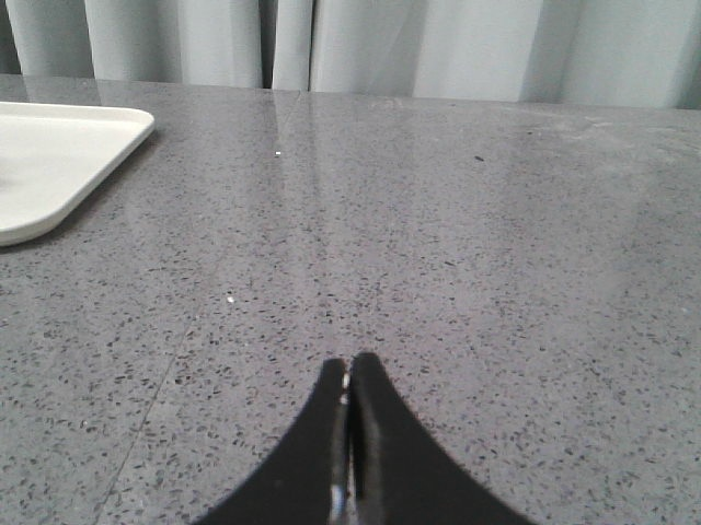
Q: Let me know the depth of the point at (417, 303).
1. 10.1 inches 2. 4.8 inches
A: 1
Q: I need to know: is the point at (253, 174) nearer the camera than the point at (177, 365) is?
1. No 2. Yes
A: 1
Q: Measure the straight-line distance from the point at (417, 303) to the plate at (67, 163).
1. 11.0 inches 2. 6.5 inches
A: 1
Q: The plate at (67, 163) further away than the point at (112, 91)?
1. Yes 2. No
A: 2
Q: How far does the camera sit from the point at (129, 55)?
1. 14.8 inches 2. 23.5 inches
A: 2
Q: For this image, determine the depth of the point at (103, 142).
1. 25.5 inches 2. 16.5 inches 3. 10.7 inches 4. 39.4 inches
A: 2
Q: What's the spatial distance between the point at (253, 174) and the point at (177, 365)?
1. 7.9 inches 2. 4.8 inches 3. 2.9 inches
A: 1
